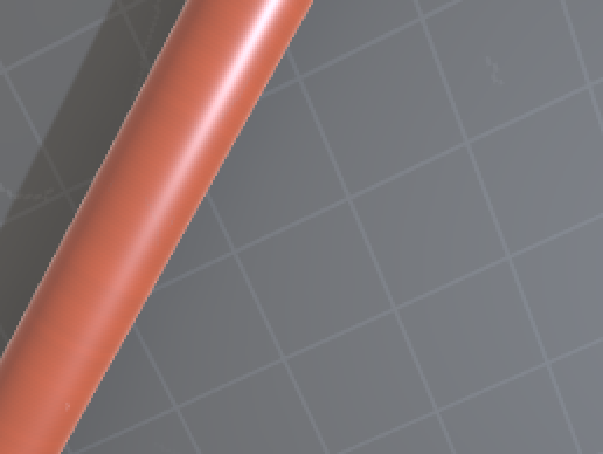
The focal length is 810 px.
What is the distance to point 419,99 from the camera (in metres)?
0.128

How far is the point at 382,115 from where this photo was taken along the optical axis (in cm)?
12.7

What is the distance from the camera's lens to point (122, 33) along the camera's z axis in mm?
120

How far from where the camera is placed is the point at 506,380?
0.136 meters

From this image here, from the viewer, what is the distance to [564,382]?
138 mm

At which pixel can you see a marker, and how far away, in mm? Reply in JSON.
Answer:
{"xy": [169, 150], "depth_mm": 108}

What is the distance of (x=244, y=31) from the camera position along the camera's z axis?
0.354 ft

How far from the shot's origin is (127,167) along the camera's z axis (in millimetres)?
109
